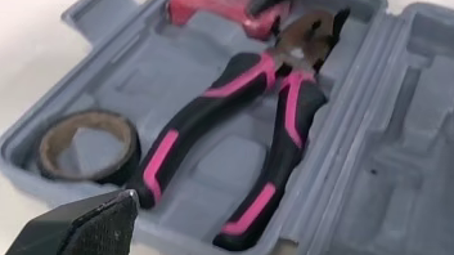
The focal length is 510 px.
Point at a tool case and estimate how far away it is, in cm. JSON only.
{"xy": [378, 213], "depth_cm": 21.1}
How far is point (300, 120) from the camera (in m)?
0.227
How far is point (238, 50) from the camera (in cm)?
26.8
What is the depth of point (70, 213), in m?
0.080
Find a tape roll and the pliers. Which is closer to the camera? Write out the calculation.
Tape roll: at (91, 146), depth ≈ 22.0 cm
Pliers: at (297, 56), depth ≈ 25.8 cm
Depths: 22.0 < 25.8
Closer: tape roll
